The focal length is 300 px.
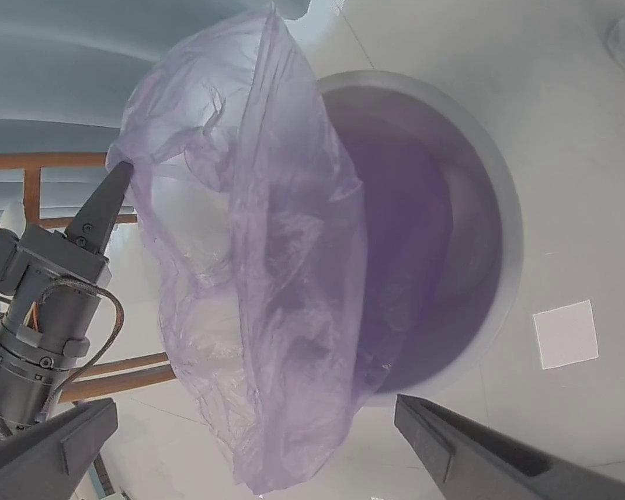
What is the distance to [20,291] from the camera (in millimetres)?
150

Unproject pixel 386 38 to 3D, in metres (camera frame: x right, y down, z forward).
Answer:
(0.116, -0.300, 0.387)

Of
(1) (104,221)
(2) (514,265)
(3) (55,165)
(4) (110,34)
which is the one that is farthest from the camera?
(3) (55,165)

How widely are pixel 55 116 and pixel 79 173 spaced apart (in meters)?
0.233

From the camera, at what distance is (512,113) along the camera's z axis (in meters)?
0.314

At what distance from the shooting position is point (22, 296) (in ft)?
0.493

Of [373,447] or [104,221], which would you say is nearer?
[104,221]

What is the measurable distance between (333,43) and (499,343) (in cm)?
49.0

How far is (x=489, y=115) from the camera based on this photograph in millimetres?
330

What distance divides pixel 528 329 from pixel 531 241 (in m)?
0.101

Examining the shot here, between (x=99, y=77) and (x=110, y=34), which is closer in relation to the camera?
(x=110, y=34)

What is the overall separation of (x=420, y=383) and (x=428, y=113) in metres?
0.160

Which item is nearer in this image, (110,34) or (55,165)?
(110,34)

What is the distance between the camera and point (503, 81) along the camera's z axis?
313 mm

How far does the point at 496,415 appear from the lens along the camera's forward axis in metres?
0.344

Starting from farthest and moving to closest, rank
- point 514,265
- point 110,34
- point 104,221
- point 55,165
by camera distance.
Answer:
point 55,165 → point 110,34 → point 104,221 → point 514,265

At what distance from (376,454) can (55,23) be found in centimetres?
81.1

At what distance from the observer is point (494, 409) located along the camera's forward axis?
345mm

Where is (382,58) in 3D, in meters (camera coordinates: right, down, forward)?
(0.109, -0.273, 0.397)

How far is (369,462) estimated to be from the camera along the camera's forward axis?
0.466m

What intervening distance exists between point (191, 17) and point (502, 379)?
686mm

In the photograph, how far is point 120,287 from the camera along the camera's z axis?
1.126m

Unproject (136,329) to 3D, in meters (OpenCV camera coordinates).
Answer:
(-0.709, 0.327, 1.076)
